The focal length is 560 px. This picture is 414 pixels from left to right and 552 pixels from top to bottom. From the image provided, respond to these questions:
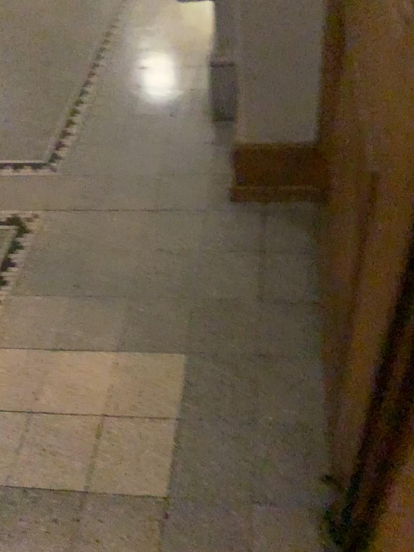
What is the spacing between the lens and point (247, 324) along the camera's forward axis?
1646 millimetres

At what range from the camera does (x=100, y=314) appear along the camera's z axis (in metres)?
1.72

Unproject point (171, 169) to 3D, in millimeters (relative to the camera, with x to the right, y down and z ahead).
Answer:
(-137, -416, 2154)

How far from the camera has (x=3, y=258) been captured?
1.92m

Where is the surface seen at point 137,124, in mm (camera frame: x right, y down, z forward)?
(-299, -653, 2380)

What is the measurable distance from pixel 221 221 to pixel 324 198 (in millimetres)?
390

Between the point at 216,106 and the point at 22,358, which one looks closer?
the point at 22,358

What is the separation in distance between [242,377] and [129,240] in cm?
67

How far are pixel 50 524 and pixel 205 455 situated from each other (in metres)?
0.39

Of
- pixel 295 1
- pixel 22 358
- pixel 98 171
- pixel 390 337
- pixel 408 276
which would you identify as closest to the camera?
pixel 408 276

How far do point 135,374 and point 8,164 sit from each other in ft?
3.93

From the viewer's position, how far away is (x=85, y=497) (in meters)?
1.35

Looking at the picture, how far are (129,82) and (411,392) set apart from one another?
2.30m

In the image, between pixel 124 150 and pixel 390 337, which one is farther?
pixel 124 150

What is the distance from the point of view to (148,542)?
1.27 m

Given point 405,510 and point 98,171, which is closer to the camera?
point 405,510

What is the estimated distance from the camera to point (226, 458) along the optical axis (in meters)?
1.38

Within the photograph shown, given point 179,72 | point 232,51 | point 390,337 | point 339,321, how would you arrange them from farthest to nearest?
point 179,72 > point 232,51 > point 339,321 > point 390,337

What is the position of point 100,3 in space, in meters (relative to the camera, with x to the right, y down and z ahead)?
(-0.63, -1.62, 3.26)

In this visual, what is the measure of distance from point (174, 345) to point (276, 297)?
347mm

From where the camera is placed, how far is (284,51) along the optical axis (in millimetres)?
1605

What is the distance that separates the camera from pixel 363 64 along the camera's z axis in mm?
733

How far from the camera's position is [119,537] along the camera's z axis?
1.28m
